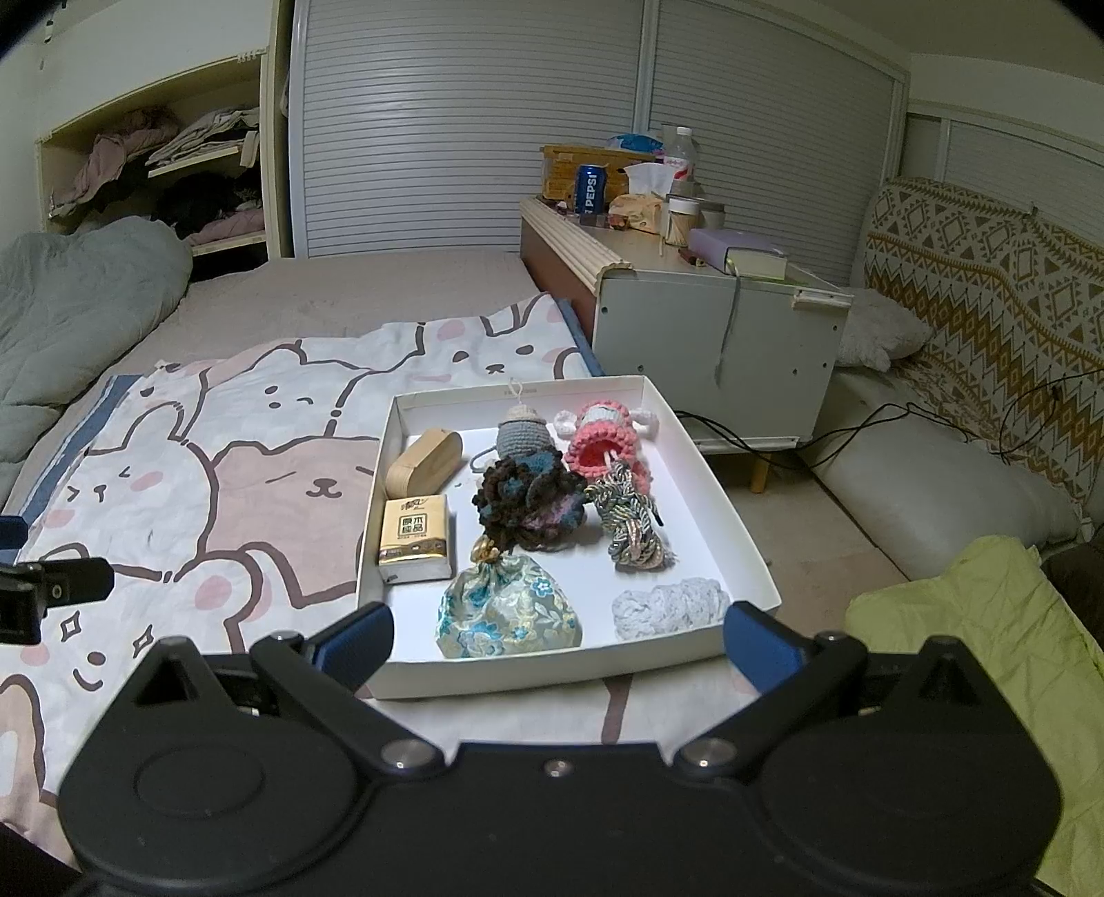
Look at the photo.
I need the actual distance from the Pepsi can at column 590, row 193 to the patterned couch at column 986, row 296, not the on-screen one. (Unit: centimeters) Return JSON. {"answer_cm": 108.7}
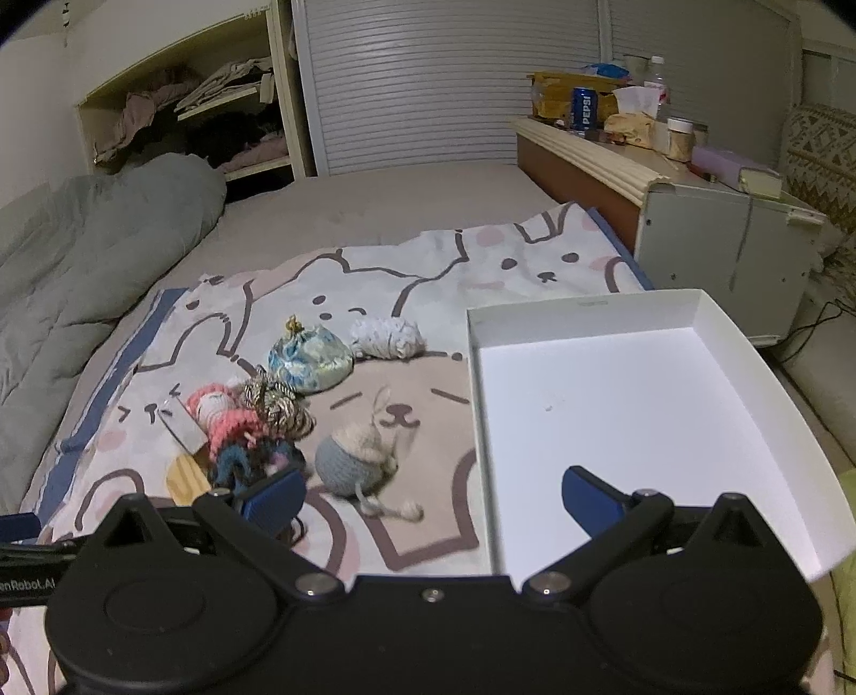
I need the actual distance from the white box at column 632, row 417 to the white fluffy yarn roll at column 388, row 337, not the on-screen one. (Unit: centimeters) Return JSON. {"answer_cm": 24.4}
